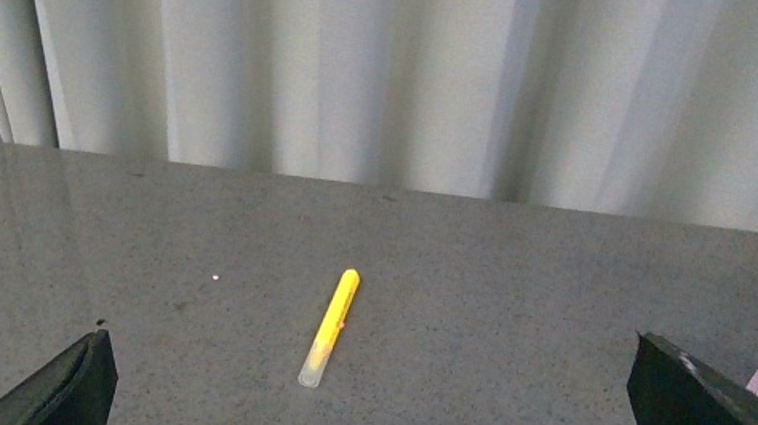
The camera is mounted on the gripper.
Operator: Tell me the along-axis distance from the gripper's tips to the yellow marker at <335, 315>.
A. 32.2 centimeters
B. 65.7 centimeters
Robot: A
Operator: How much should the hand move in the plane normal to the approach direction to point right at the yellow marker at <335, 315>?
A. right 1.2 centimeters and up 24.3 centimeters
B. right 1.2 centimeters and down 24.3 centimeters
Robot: B
